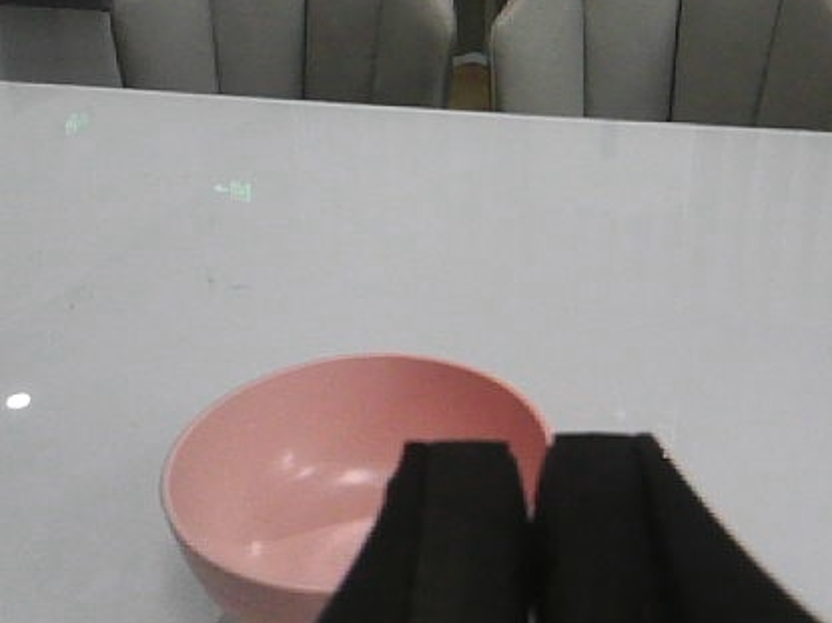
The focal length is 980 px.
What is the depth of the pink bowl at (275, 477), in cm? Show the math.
True span ≈ 13.0 cm
Edges: (188, 563), (491, 379)
Span in pixels = √((491 − 188)² + (563 − 379)²) = 354 px
Depth = focal length × true span ÷ span in pixels = 980 × 13.0 ÷ 354 = 36.0 cm
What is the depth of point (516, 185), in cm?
75.6
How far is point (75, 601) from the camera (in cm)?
35.8
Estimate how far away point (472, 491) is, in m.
0.102
